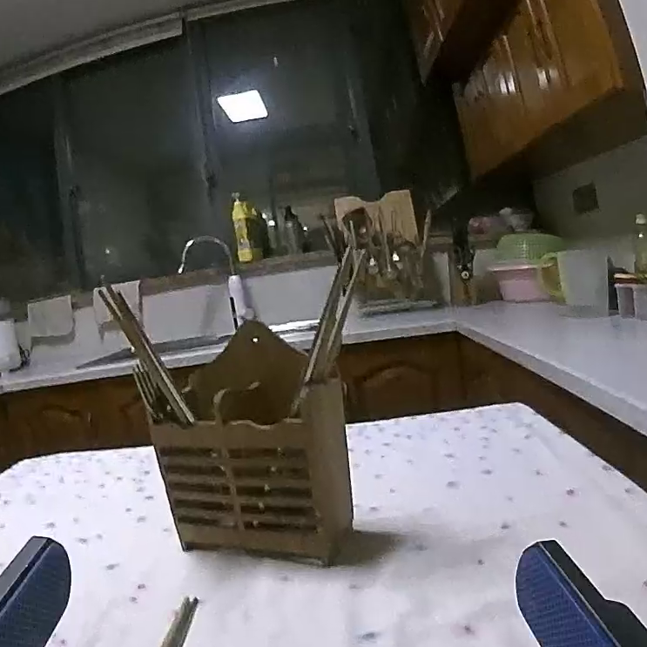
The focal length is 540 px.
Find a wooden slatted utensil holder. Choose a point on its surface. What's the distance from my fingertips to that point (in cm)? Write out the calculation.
Where the fingertips would meet: pixel (294, 534), depth ≈ 12.9 cm
Wooden slatted utensil holder: pixel (257, 478), depth ≈ 39.9 cm
Forward = object depth - fingertip depth = 39.9 - 12.9 = 27.0 cm
Right of the fingertips ≈ -2.6 cm
Down from the fingertips ≈ 3.3 cm
Total distance = √(forward² + right² + down²) = √(27.0² + (-2.6)² + 3.3²) = 27.3 cm
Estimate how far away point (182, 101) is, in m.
2.05
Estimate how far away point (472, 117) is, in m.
1.68
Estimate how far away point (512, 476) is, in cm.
48.0
